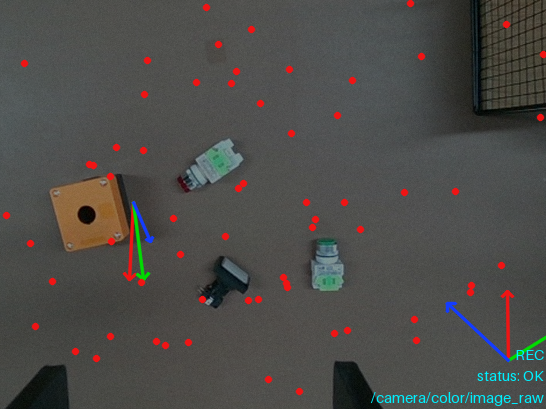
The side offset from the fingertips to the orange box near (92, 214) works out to 0.16 meters to the left.
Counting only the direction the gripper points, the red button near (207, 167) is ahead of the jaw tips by 0.39 meters.
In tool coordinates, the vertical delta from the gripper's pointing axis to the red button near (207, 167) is 0.07 meters up.
